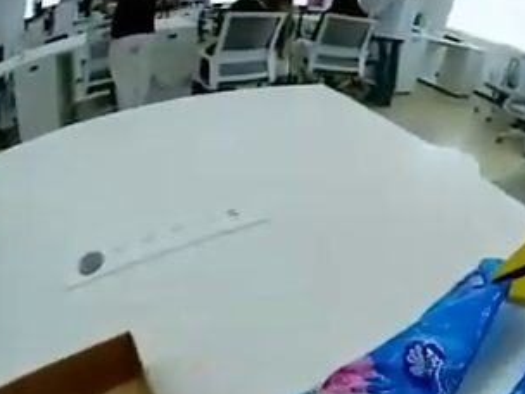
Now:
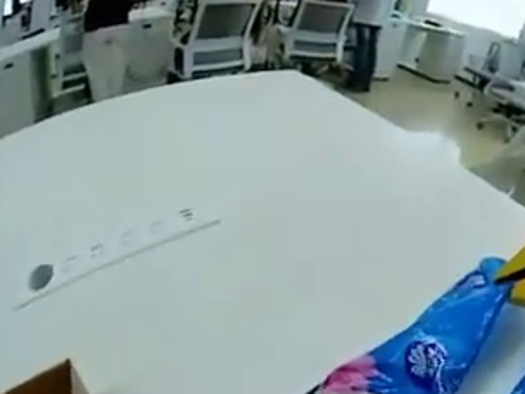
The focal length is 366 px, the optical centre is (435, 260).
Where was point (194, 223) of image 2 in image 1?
[239, 222]
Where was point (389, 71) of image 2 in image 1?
[410, 86]
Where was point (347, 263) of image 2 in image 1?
[382, 261]
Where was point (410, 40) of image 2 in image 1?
[430, 55]
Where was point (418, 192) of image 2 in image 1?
[444, 201]
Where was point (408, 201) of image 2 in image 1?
[435, 209]
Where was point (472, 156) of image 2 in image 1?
[492, 170]
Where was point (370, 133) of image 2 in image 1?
[398, 147]
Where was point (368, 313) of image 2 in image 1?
[401, 304]
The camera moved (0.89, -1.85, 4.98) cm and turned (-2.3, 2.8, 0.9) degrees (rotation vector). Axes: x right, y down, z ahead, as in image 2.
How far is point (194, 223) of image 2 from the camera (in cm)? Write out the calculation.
Same point in image 1: (239, 222)
Lens distortion: too large to triangulate
Depth by eye ≈ 35.9 cm
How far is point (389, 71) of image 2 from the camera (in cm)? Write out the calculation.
Same point in image 1: (410, 86)
Lens distortion: too large to triangulate
Depth by eye ≈ 370.3 cm
